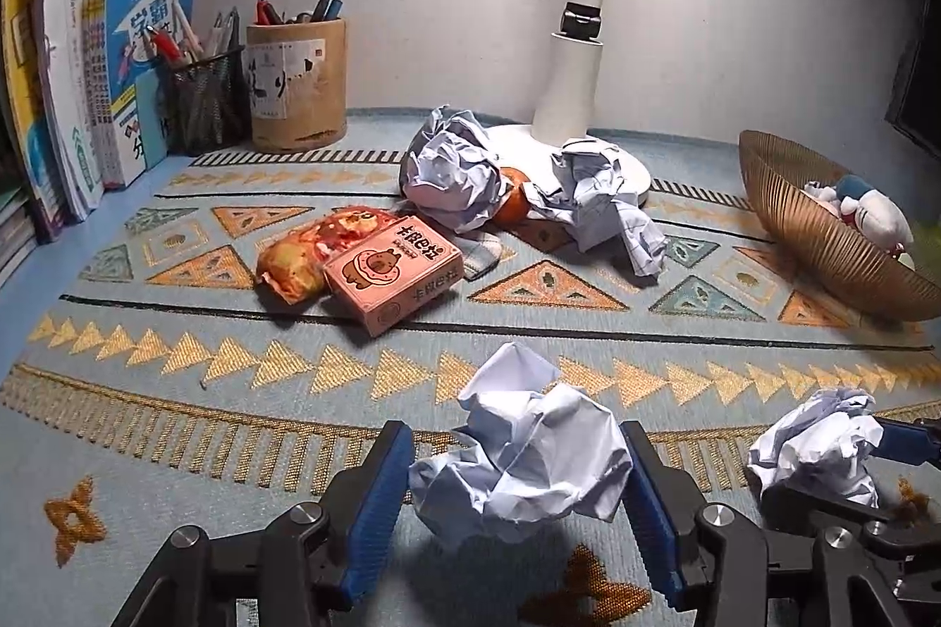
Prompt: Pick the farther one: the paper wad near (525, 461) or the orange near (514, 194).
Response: The orange.

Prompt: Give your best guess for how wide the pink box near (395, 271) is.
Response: Approximately 2.3in.

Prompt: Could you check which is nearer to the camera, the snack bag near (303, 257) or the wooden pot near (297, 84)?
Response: The snack bag.

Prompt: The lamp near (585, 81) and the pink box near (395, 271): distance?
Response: Approximately 9.8in.

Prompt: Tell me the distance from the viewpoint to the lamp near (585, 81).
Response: Approximately 12.7in.

